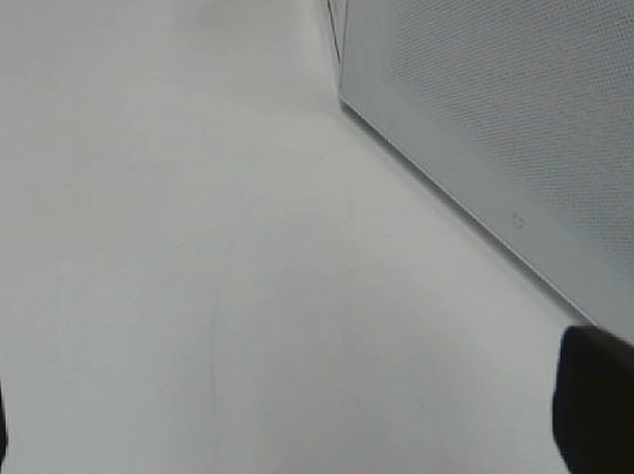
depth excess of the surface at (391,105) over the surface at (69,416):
108 millimeters
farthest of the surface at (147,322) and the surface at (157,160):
the surface at (157,160)
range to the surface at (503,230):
449 millimeters
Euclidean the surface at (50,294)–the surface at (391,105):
258 millimeters
